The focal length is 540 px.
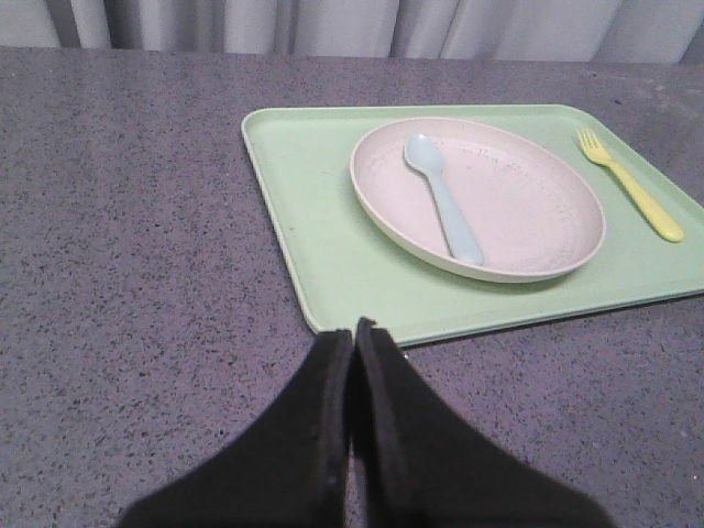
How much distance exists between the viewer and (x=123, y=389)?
0.276 m

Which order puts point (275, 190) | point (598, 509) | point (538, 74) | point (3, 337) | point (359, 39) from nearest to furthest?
point (598, 509) → point (3, 337) → point (275, 190) → point (359, 39) → point (538, 74)

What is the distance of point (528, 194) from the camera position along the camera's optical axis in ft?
1.503

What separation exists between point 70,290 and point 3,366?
56mm

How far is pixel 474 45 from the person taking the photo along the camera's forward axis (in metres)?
0.690

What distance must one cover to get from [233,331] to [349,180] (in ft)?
0.578

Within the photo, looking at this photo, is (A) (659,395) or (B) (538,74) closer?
(A) (659,395)

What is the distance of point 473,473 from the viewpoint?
0.214 feet

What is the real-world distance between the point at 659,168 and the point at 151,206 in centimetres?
48.0

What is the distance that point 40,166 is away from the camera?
0.393 metres

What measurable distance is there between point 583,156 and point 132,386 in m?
0.452

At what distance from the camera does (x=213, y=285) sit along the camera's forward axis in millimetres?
337

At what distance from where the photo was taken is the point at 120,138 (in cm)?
43.5

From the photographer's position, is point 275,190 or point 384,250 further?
point 275,190

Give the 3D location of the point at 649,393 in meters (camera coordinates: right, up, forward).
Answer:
(0.180, -0.093, 0.330)

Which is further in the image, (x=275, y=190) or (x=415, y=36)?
(x=415, y=36)

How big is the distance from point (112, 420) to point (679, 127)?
64.9 cm

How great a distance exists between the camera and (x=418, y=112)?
53.3cm

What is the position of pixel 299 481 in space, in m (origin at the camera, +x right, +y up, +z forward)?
(-0.006, -0.028, 0.063)

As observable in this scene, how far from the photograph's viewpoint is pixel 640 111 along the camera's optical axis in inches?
25.24

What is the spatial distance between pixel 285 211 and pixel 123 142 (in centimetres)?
14.8

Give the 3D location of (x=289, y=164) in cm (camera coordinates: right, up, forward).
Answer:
(-5.2, 6.2, 44.4)

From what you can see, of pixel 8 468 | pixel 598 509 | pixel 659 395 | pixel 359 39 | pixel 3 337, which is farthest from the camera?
pixel 359 39
